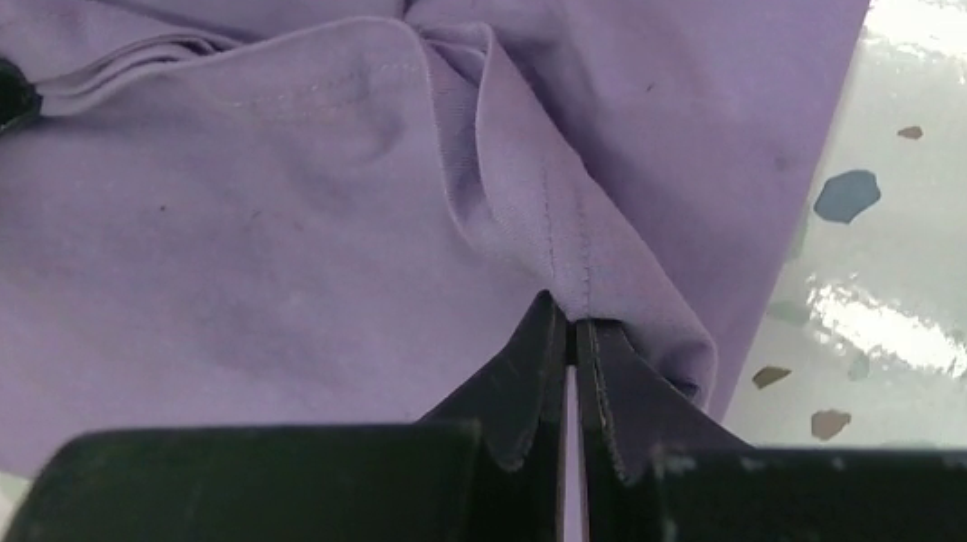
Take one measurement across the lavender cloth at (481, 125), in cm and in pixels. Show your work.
Physical span ≈ 19.3 cm
Endpoints: (37, 125), (826, 125)
Apparent span = 826 − 37 = 789 px
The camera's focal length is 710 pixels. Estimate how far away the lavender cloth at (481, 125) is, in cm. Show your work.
Depth = focal length × physical span ÷ apparent span = 710 × 19.3 ÷ 789 = 17.4 cm
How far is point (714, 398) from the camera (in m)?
0.19
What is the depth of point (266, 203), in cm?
17.9
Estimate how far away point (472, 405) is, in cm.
8.6
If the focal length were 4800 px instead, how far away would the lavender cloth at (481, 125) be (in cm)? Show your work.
Depth = focal length × physical span ÷ apparent span = 4800 × 19.3 ÷ 789 = 117.4 cm
